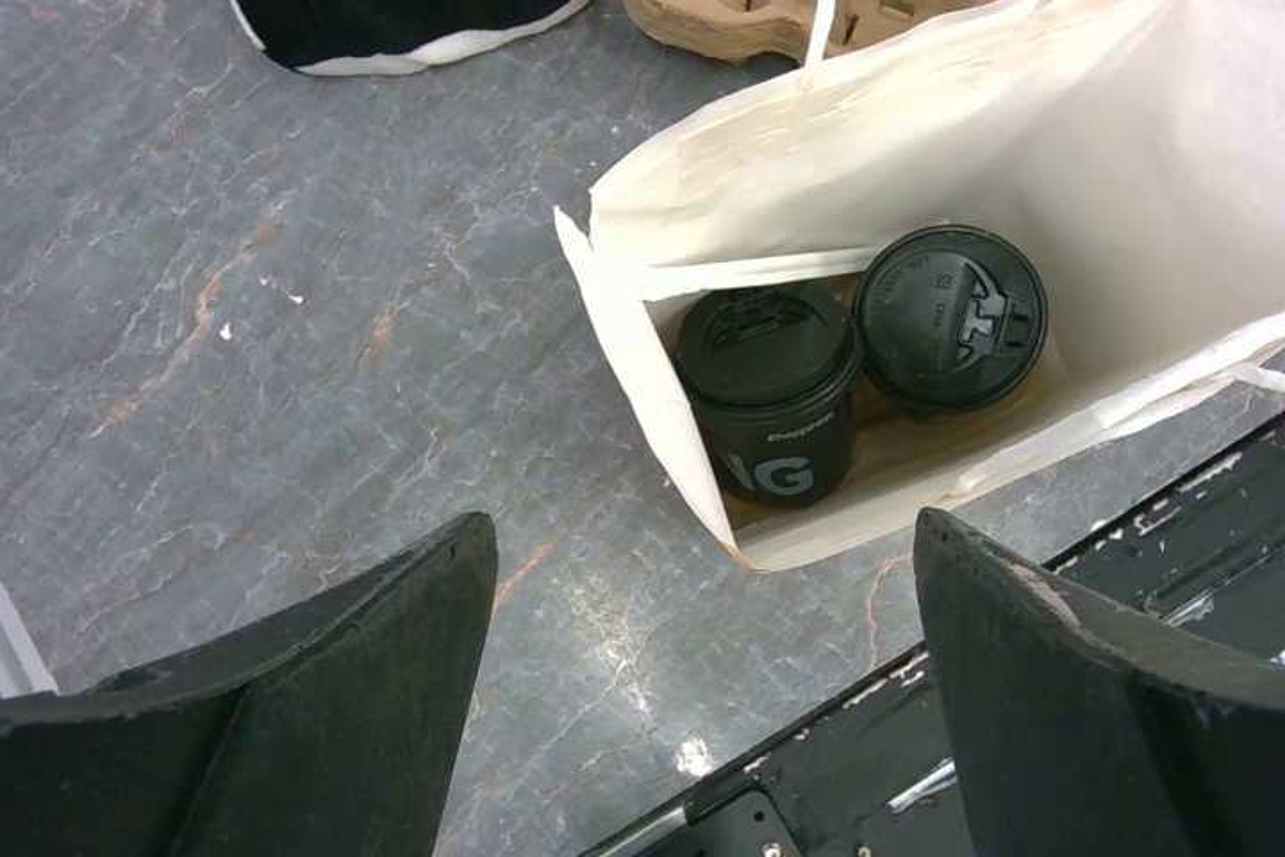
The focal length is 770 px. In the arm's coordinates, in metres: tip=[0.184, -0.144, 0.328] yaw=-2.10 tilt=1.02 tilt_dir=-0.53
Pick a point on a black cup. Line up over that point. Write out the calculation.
Black cup: pixel (948, 307)
Where the gripper would land: (702, 530)
Offset right in the image ~ 0.113 m
Offset up in the image ~ 0.103 m
Image right, in the arm's axes = (cos(yaw), sin(yaw)) = (cos(-2.10), sin(-2.10)) = (-0.505, -0.863)
Image up, in the arm's axes = (-sin(yaw), cos(yaw)) = (0.863, -0.505)
Move = offset right * image right + offset up * image up = 0.113 * (-0.505, -0.863) + 0.103 * (0.863, -0.505) = (0.032, -0.150) m
Goal = tip + move = (0.184, -0.144) + (0.032, -0.150) = (0.216, -0.294) m
Distance to move = sqrt(0.032**2 + (-0.150)**2) = 0.153 m
Lined up already (within 0.02 m)? 0.153 >= 0.02, so no
